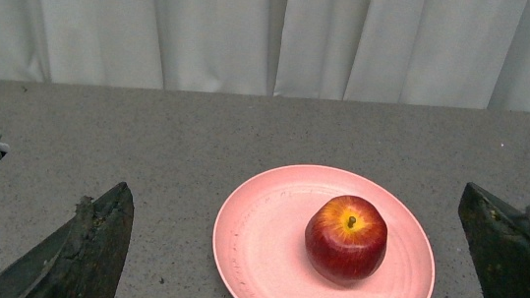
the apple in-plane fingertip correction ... right: 0.075 m and down: 0.200 m
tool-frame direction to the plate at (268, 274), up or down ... down
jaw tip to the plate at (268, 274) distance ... 0.324 m
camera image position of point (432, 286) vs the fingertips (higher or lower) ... lower
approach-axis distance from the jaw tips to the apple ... 0.185 m
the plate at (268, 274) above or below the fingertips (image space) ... below
